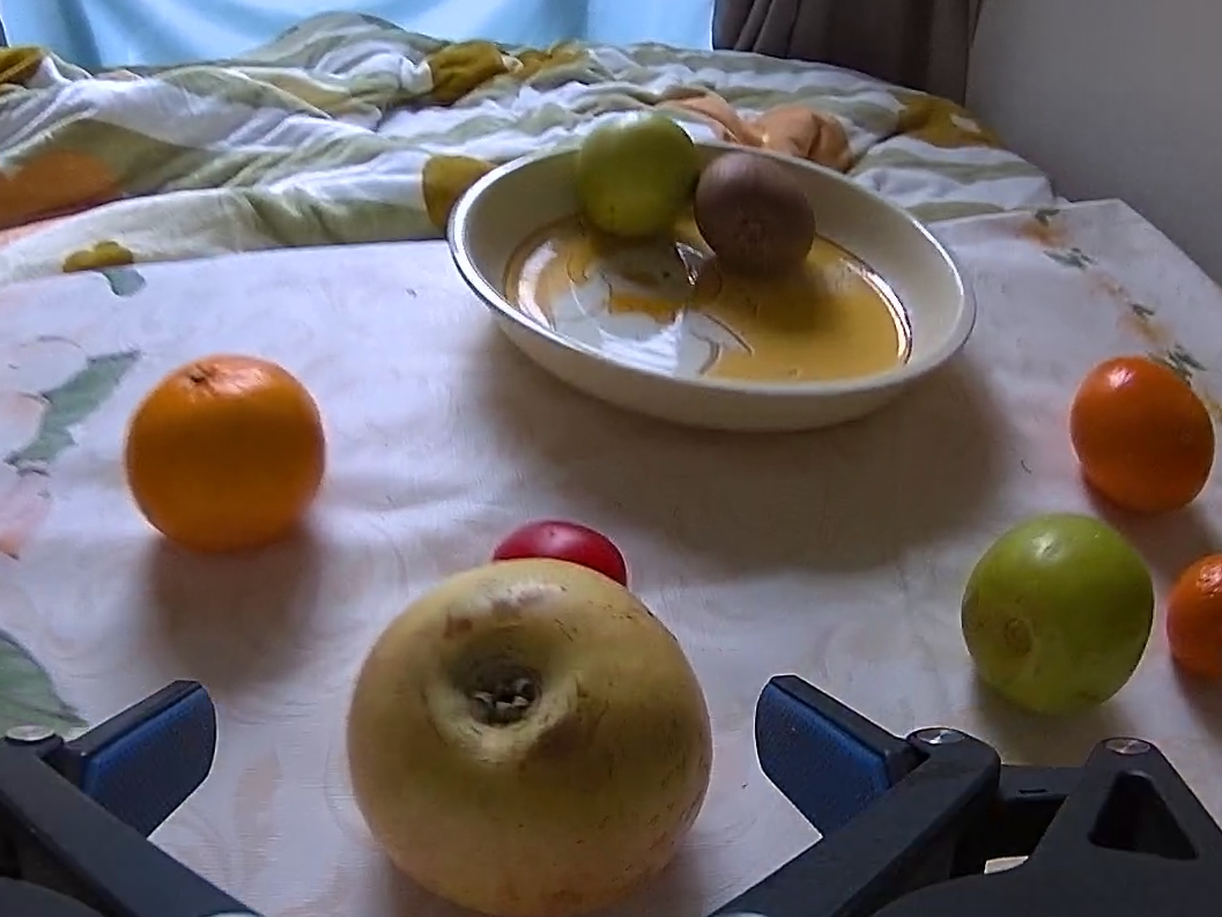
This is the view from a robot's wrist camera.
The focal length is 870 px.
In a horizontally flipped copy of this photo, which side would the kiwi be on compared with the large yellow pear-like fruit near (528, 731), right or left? left
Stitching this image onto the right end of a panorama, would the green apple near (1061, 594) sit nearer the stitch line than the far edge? no
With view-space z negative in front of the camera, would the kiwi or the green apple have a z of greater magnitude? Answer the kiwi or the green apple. the kiwi
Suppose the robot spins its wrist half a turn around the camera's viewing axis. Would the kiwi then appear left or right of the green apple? right
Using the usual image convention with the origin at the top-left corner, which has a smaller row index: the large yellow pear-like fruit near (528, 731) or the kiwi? the kiwi
